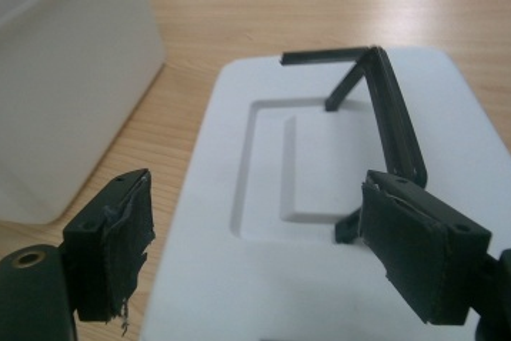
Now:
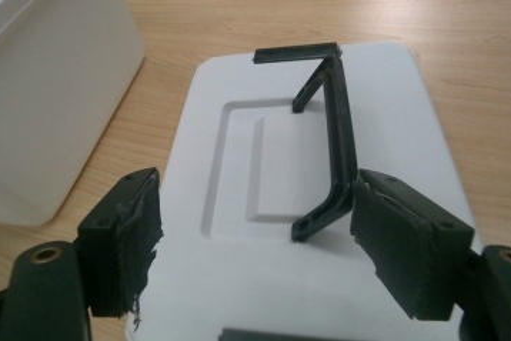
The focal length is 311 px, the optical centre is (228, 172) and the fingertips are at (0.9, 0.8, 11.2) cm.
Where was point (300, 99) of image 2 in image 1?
[334, 97]
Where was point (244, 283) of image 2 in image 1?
[281, 287]
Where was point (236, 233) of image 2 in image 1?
[269, 233]
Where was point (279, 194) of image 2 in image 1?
[318, 192]
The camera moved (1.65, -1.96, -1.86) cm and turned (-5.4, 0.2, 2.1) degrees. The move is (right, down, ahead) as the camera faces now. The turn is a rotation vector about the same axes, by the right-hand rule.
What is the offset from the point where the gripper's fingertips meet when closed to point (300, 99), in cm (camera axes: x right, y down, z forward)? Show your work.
Same point in image 1: (334, 97)
Lens distortion: small
With the camera's turn undone = (334, 97) rotated by (5.4, -0.2, -2.1) degrees = (332, 61)
Shift in y = 61 - 99 = -38 px
Pixels from centre = 61 - 172 = -111 px
Depth = (focal length × move down - pixels from centre × move ahead) / shift = (311 × (-1.96) - (-111) × (-1.86)) / (-38) = (-609.56 - 206.46) / (-38) = -816.02 / (-38) = 21.5 cm
Right of the camera = (x - centre x) × depth / focal length = (300 - 228) × 21.5 / 311 = 5.0 cm
Down from the camera = (y - centre y) × depth / focal length = (99 - 172) × 21.5 / 311 = -5.0 cm
Offset = (right, down, depth) - fingertips = (5.0, -5.0, 21.5) - (0.9, 0.8, 11.2) = (4.1, -5.8, 10.3) cm
Between the fingers? no
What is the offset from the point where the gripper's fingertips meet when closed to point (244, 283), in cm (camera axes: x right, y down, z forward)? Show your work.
Same point in image 1: (281, 287)
Lens distortion: small
With the camera's turn undone = (281, 287) rotated by (5.4, -0.2, -2.1) degrees = (282, 253)
Shift in x = 282 - 244 = 38 px
Pixels from centre = 282 - 228 = 54 px
Depth = (focal length × move right - pixels from centre × move ahead) / shift = (311 × 1.65 - 54 × (-1.86)) / 38 = (513.15 - (-100.44)) / 38 = 613.59 / 38 = 16.1 cm
Right of the camera = (x - centre x) × depth / focal length = (244 - 228) × 16.1 / 311 = 0.8 cm
Down from the camera = (y - centre y) × depth / focal length = (283 - 172) × 16.1 / 311 = 5.7 cm
Offset = (right, down, depth) - fingertips = (0.8, 5.7, 16.1) - (0.9, 0.8, 11.2) = (-0.1, 4.9, 4.9) cm
Between the fingers? no
